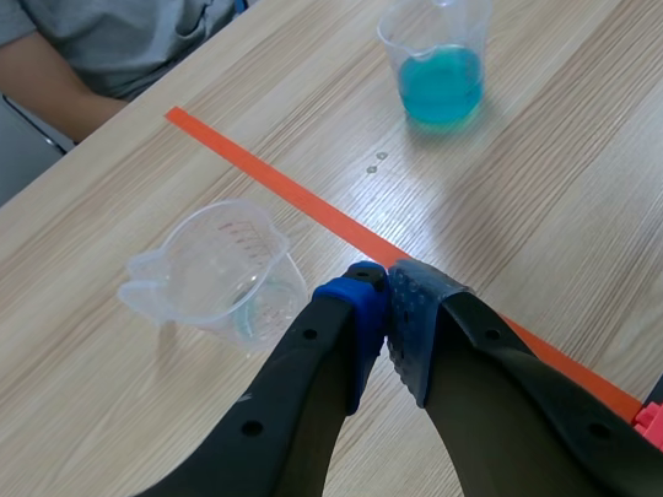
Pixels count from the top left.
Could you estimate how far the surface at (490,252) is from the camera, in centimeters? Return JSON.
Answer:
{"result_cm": 37.2}
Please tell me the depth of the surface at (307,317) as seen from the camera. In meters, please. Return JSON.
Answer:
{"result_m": 0.098}
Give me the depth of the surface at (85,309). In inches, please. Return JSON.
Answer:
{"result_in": 17.4}
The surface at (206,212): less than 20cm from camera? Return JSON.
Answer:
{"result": false}
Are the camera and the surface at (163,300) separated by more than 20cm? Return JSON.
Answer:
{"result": true}
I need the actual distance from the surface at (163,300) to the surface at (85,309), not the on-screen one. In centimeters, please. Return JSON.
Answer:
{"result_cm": 16.6}
